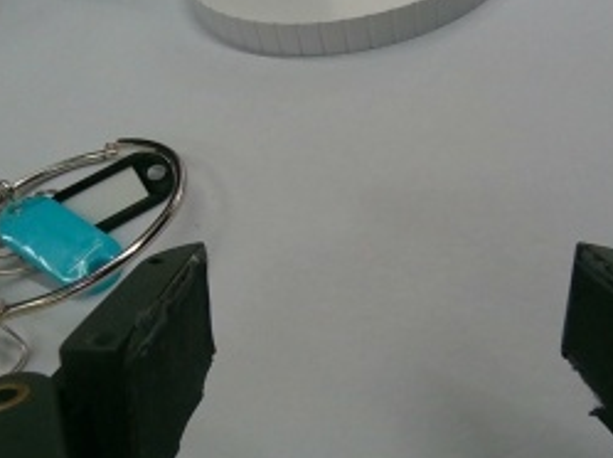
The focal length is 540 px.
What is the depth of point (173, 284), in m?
0.081
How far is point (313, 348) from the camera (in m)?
0.151
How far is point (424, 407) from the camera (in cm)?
13.6
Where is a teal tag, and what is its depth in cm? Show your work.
Pixel: (65, 247)
Opposite edges: (38, 266), (73, 212)
Size in the image = sqrt((73 - 38)**2 + (266 - 212)**2) = 64 px
Physical size ~ 2.1 cm
Distance from the camera = focal length * physical size / size in the image = 540 * 2.1 / 64 = 17.7 cm
